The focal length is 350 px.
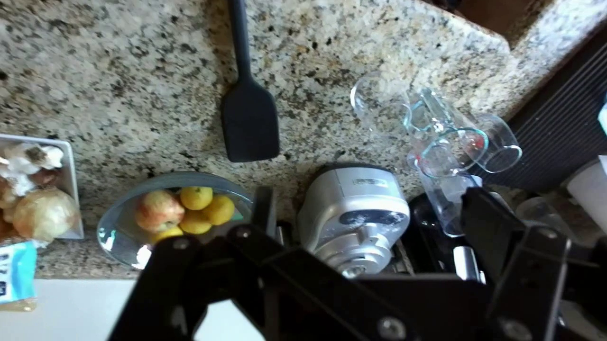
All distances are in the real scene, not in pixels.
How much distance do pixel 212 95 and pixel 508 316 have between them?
543 millimetres

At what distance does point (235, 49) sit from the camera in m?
0.491

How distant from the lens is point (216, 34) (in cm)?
48.6

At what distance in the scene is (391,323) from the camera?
0.070 m

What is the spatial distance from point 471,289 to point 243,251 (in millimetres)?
65

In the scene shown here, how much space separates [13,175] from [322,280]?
0.651 m

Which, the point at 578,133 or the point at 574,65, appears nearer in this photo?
the point at 574,65

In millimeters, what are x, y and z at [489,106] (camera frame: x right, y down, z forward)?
(369, -130, 698)

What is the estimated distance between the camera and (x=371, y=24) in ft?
1.703

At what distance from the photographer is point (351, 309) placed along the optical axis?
74mm

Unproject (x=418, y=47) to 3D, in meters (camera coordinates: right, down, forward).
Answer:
(0.182, -0.201, 0.564)

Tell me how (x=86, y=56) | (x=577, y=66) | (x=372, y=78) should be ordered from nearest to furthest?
(x=86, y=56) → (x=372, y=78) → (x=577, y=66)

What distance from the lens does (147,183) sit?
575 mm

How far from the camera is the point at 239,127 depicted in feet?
1.947

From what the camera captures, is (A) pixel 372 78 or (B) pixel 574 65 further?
(B) pixel 574 65

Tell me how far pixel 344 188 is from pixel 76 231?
53.9cm

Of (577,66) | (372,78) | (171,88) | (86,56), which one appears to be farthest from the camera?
(577,66)

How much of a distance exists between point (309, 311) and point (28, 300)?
76.2 cm

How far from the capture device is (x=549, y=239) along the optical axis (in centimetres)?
11.2

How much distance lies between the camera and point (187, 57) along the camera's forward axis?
502 mm

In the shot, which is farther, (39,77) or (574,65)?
(574,65)

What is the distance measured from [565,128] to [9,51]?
3.311 feet

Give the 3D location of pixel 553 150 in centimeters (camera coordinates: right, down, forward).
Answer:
(58.4, -4.9, 82.0)
